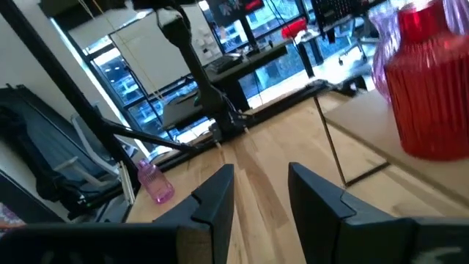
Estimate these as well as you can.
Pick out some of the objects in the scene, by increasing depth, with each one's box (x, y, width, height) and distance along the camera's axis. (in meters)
1. red glass vase: [385, 0, 84, 161], 0.175 m
2. purple glass vase: [370, 7, 30, 96], 0.255 m
3. pink glass bottle: [138, 159, 36, 45], 0.631 m
4. office chair: [54, 105, 84, 82], 2.319 m
5. red bag: [281, 18, 26, 21], 2.875 m
6. office chair: [336, 15, 43, 50], 3.449 m

